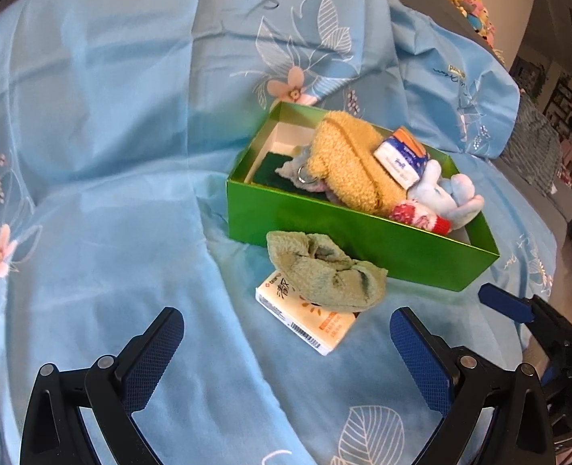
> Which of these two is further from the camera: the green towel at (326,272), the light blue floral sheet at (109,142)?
the light blue floral sheet
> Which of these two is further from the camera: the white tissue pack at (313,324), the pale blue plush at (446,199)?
the pale blue plush
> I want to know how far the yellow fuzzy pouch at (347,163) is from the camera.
20.5 cm
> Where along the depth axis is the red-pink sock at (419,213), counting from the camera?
19.3 cm
